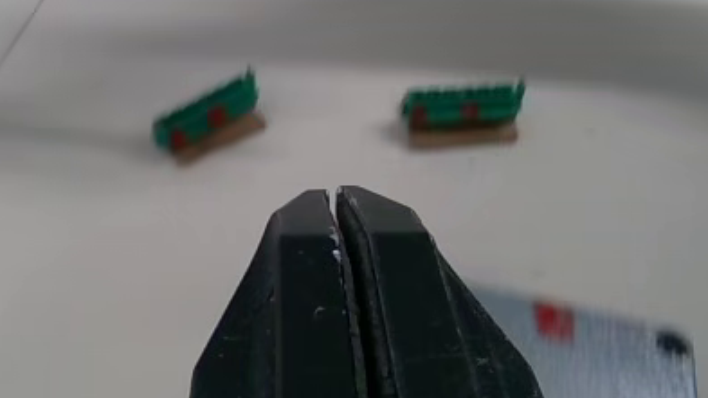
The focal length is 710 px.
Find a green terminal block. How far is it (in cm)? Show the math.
Pixel: (195, 121)
Edge pixels: (155, 142), (257, 88)
Span in pixels = √((257 - 155)² + (142 - 88)²) = 115 px
Real span ≈ 4.7 cm
Depth = focal length × real span / span in pixels = 710 × 4.7 / 115 = 29.0 cm
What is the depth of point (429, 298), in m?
0.067
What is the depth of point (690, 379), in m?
0.187
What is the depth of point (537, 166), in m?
0.272
